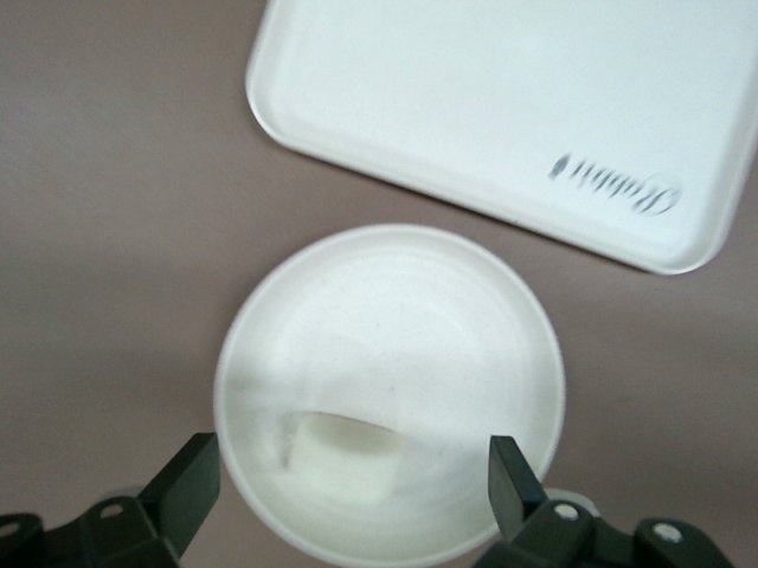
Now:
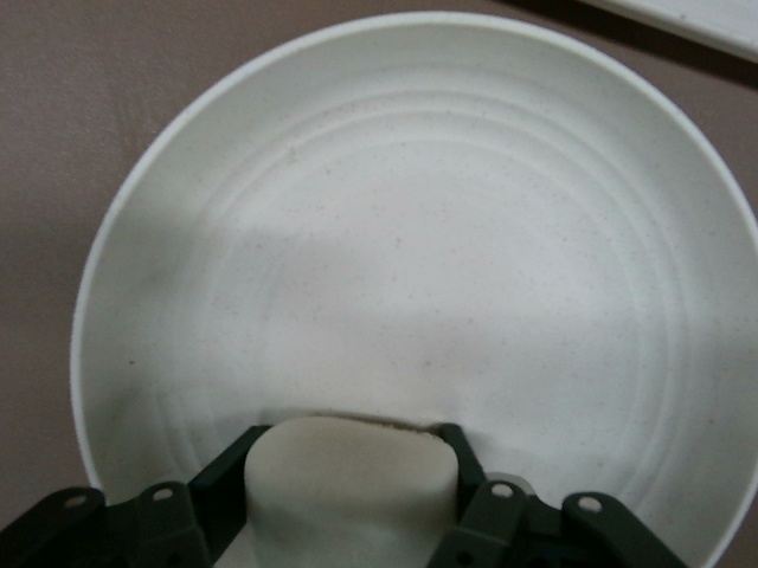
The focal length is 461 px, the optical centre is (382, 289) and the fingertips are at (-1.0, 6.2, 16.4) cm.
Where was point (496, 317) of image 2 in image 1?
[428, 364]
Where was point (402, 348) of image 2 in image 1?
[379, 380]
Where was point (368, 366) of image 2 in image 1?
[361, 390]
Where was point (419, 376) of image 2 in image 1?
[388, 396]
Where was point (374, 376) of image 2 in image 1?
[364, 395]
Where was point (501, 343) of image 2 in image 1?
[431, 378]
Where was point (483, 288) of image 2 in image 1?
[422, 349]
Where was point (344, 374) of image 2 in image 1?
[348, 394]
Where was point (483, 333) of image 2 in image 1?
[421, 373]
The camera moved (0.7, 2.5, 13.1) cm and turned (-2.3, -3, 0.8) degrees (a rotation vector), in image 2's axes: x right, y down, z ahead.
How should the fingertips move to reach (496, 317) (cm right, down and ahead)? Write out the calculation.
Same point in image 1: (428, 364)
Lens distortion: small
Corrected for the turn = (428, 364) rotated by (2.3, 3, -0.8) degrees = (453, 345)
Disparity in x = 453 − 496 = -43 px
Pixels from centre = 453 − 382 = 71 px
Depth = (focal length × move right − pixels from centre × move ahead) / disparity = (461 × 0.7 − 71 × 13.1) / (-43) = (322.7 − 930.1) / (-43) = -607.4 / (-43) = 14.1 cm
Right of the camera = (x − centre x) × depth / focal length = (496 − 382) × 14.1 / 461 = 3.5 cm
Down from the camera = (y − centre y) × depth / focal length = (317 − 289) × 14.1 / 461 = 0.9 cm
From the fingertips = (right, down, depth) − fingertips = (3.5, 0.9, 14.1) − (-1.0, 6.2, 16.4) = (4.5, -5.3, -2.3) cm
Between the fingers? no
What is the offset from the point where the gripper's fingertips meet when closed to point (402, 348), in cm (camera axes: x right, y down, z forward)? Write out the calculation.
Same point in image 1: (379, 380)
Lens distortion: small, but the parallax is too slight for a reliable depth
Depth by eye ≈ 14.5 cm
Right of the camera = (x − centre x) × depth / focal length = (402 − 382) × 14.5 / 461 = 0.6 cm
Down from the camera = (y − centre y) × depth / focal length = (348 − 289) × 14.5 / 461 = 1.9 cm
From the fingertips = (right, down, depth) − fingertips = (0.6, 1.9, 14.5) − (-1.0, 6.2, 16.4) = (1.6, -4.3, -1.9) cm
Between the fingers? no
